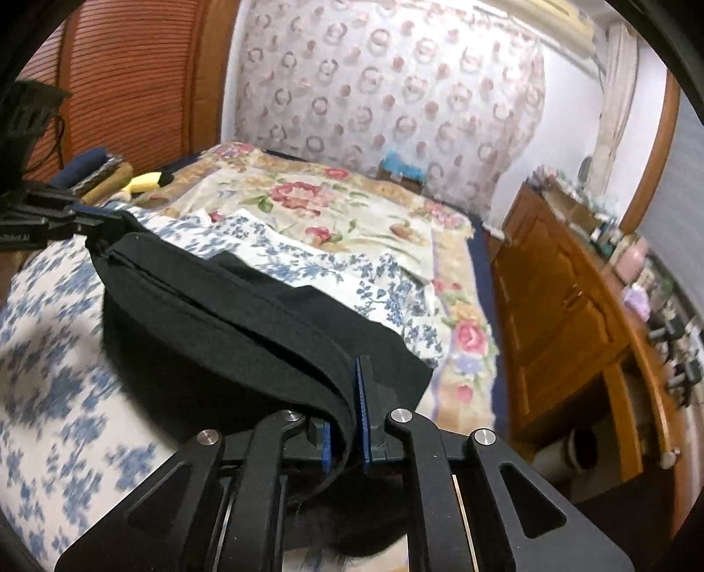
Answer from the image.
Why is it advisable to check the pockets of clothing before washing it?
Items left in pockets, such as tissues or pens, may be ruined or may damage the laundry.
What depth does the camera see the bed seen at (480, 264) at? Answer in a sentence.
The camera is 98 cm from the bed seen at (480, 264).
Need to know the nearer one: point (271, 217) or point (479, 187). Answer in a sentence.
Point (271, 217) sits closer.
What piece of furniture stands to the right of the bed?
A wooden cabinet with many small items on top stands to the right of the bed.
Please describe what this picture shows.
The picture shows black gripper jaws and a piece of black fabric held up in front of a bed with floral covers, with a patterned curtain behind and wooden furniture on both sides.
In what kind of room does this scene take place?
The scene takes place in a bedroom.
